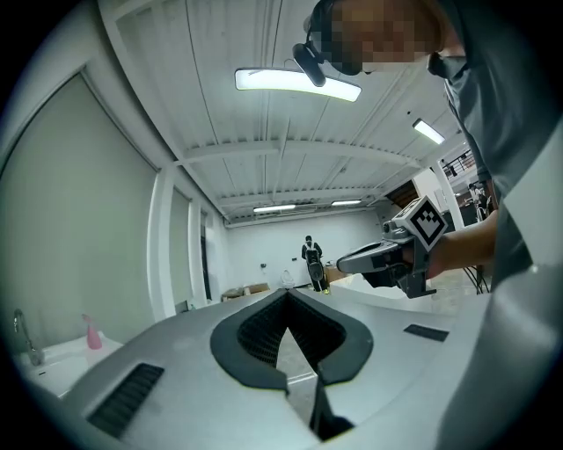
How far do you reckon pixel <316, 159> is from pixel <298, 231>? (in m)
2.74 meters.
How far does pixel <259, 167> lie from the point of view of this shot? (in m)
2.37 meters.
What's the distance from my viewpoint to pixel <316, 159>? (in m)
2.39 meters.
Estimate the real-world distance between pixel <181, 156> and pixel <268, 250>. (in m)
3.58 meters.
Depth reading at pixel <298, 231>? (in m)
4.66 meters.
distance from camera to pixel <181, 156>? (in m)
1.45 meters.
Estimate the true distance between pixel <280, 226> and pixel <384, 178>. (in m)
3.78 meters.
